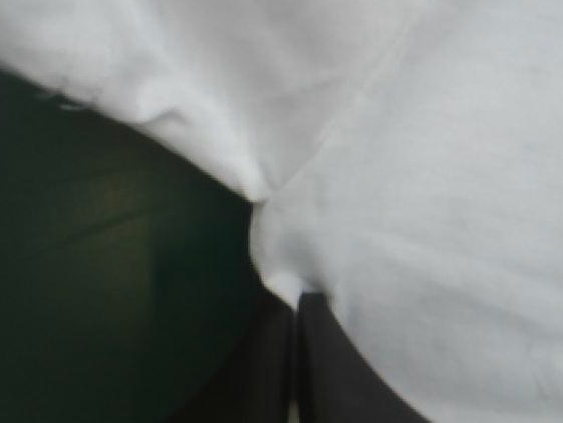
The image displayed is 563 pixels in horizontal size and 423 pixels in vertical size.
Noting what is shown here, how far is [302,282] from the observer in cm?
12.3

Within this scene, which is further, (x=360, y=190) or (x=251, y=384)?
(x=360, y=190)

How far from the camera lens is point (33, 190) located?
12.5cm

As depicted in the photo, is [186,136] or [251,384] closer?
[251,384]

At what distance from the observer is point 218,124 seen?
11.8cm

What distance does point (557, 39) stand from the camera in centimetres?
10.6

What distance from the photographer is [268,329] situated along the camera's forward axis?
0.097m

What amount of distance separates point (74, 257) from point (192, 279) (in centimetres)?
3.0

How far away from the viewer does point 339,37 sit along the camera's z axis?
11.3 cm

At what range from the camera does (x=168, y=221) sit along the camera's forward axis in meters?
0.123

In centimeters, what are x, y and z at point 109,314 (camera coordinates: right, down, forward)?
(-4.4, 2.7, 13.0)

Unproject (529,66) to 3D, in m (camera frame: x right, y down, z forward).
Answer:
(0.055, -0.032, 0.109)

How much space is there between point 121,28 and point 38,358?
3.47 inches

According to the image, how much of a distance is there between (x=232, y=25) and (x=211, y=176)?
3.5cm

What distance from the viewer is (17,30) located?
113mm

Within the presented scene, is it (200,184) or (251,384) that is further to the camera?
(200,184)

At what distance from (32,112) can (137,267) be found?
0.147 feet

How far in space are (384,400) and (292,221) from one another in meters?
0.054

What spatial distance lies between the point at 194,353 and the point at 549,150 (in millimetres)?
99

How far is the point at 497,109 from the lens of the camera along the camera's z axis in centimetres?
11.2

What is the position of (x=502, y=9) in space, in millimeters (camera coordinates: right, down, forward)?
(48, -44, 106)
